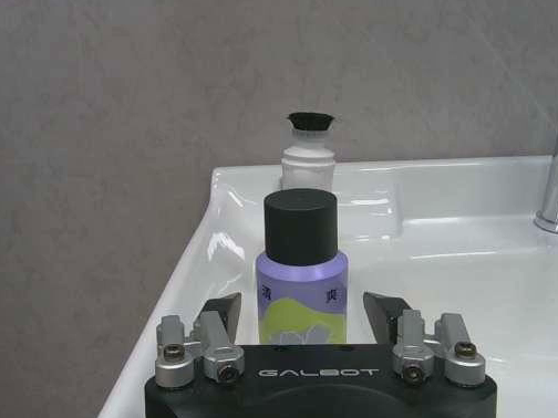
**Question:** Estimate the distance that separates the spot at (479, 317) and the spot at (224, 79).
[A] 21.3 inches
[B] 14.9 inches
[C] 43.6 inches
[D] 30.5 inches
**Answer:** B

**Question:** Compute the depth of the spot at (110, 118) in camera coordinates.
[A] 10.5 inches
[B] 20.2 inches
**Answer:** B

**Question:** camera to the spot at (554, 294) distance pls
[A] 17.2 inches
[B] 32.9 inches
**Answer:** A

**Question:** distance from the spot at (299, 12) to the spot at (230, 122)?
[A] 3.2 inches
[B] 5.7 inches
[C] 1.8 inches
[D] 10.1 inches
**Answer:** B

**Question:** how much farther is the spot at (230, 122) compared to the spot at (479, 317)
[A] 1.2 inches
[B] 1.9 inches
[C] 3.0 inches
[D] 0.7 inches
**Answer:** C

